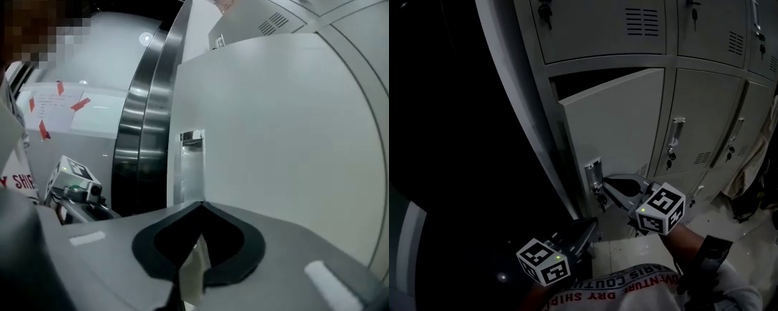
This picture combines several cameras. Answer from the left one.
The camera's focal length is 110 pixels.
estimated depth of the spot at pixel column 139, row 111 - 421 millimeters
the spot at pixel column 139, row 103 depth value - 426 millimeters
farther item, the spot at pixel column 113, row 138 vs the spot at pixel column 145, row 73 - The spot at pixel column 145, row 73
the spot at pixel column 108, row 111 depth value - 375 millimeters
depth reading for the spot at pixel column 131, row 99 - 416 millimeters
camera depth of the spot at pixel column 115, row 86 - 395 millimeters
